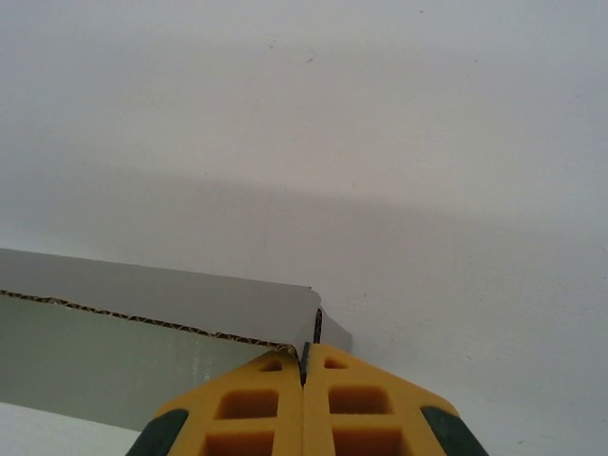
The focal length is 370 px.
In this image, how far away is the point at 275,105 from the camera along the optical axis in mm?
271

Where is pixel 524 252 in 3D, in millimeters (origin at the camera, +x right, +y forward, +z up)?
(121, 203, -14)

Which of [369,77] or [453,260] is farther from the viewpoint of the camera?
[369,77]

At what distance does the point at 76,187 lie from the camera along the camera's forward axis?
0.907 ft

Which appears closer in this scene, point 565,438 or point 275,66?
point 565,438

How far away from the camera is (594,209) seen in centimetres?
20.5

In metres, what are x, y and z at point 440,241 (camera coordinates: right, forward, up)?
(0.077, 0.214, -0.008)

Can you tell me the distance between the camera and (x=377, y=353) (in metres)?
0.20

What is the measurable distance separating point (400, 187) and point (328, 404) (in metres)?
0.18

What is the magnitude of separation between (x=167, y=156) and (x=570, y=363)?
276mm

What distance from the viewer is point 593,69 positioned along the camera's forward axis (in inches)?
9.28

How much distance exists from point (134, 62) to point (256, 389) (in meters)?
0.33

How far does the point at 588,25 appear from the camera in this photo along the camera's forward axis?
0.25 meters

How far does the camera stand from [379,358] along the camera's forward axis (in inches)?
7.74

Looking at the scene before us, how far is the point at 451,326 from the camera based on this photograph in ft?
0.64

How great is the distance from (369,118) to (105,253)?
201mm

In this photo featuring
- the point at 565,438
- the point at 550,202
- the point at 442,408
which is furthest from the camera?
the point at 550,202
